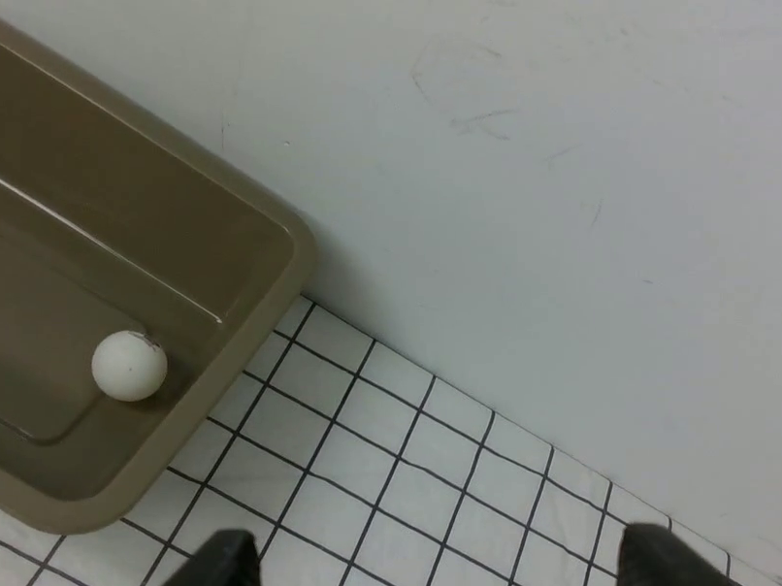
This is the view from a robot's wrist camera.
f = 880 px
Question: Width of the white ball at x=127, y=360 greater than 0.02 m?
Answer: Yes

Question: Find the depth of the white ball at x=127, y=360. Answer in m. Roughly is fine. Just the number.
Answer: 0.48

